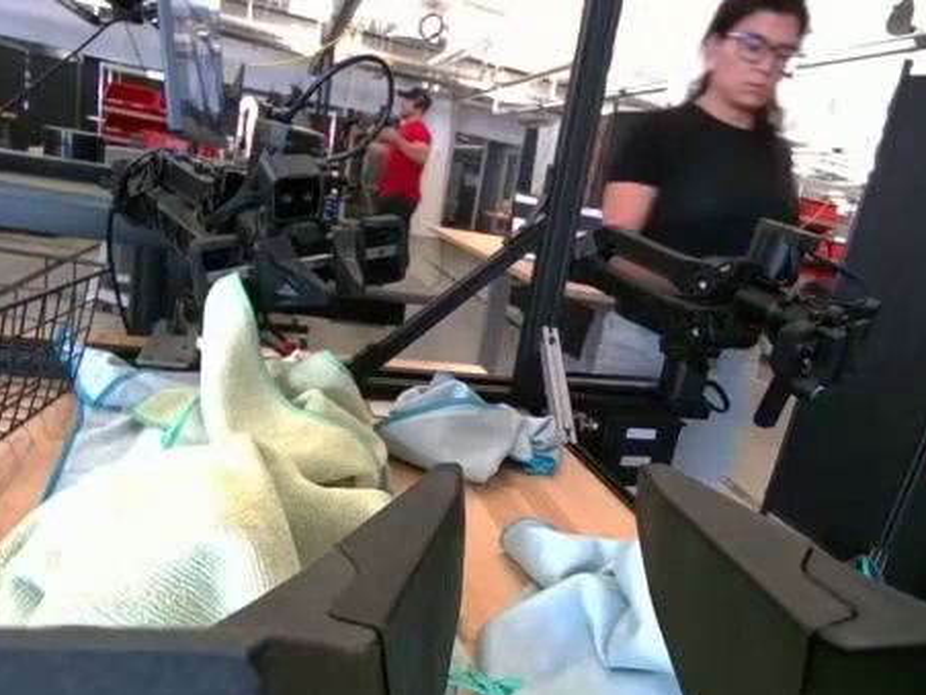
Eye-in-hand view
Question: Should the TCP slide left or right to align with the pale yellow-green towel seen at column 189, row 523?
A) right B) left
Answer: B)

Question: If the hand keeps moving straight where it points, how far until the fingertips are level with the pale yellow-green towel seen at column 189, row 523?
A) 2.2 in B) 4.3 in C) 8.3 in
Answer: B)

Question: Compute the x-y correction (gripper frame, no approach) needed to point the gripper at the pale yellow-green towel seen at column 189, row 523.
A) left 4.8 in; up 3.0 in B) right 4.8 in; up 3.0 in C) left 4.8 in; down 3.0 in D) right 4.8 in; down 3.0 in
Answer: C)

